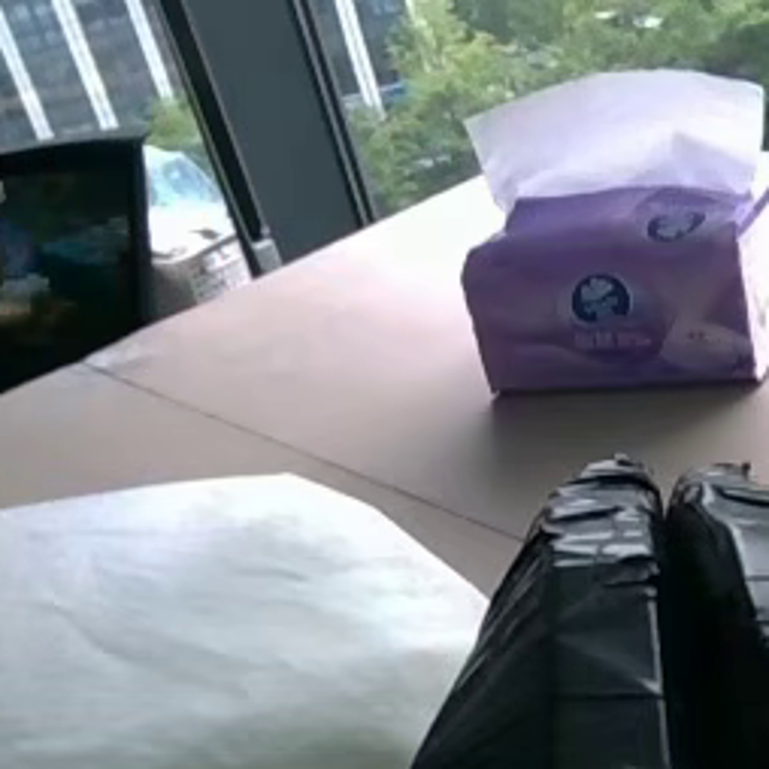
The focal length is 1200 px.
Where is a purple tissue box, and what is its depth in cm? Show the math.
Location: (610, 289)
Edges: (625, 188), (644, 387)
Size in pixels = sqrt((644 - 625)^2 + (387 - 188)^2) = 200 px
Physical size: about 7.9 cm
Distance = focal length * physical size / size in pixels = 1200 * 7.9 / 200 = 47.4 cm
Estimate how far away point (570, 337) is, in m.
0.477
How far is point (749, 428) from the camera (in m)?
0.429
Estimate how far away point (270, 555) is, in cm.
32.1
